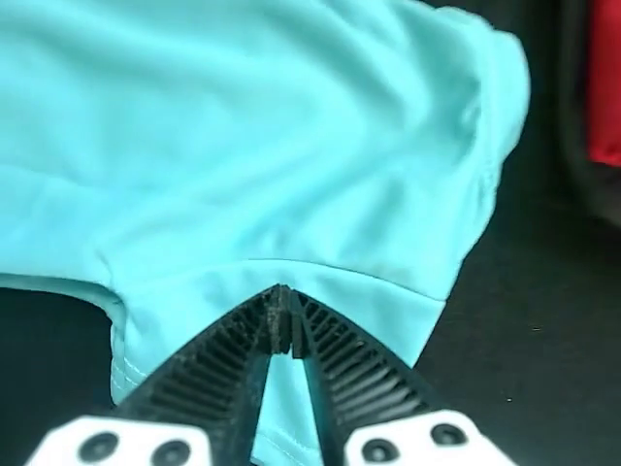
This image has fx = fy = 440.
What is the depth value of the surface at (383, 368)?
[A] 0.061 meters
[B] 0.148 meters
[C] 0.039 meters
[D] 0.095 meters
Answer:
D
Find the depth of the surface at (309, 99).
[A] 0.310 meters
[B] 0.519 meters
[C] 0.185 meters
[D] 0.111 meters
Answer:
C
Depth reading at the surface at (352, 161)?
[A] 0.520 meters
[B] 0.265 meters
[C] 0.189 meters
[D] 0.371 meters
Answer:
C
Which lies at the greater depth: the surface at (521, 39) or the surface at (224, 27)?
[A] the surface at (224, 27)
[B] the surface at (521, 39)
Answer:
B
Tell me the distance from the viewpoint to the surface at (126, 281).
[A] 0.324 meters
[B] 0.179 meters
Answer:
B
